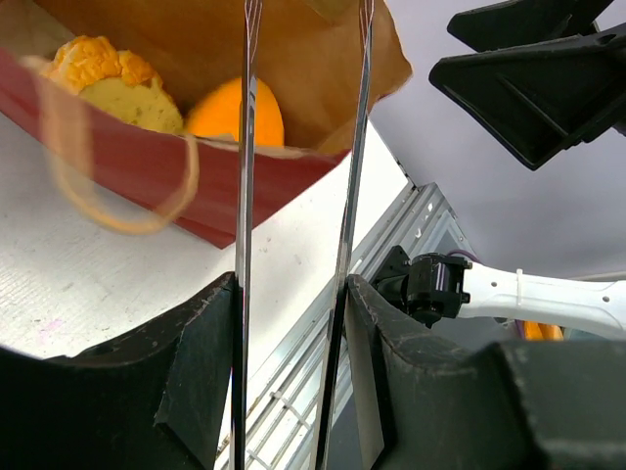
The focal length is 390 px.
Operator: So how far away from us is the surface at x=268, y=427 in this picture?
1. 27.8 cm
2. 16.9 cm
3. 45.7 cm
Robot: 3
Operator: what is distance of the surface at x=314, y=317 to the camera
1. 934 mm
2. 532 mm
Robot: 2
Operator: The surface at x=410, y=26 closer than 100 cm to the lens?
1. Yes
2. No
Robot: 1
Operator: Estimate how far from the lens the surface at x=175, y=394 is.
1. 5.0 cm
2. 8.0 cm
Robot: 2
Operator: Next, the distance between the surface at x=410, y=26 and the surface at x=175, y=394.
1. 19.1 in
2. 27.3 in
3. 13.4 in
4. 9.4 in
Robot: 2
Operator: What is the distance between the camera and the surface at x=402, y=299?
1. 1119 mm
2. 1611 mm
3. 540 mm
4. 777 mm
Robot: 3
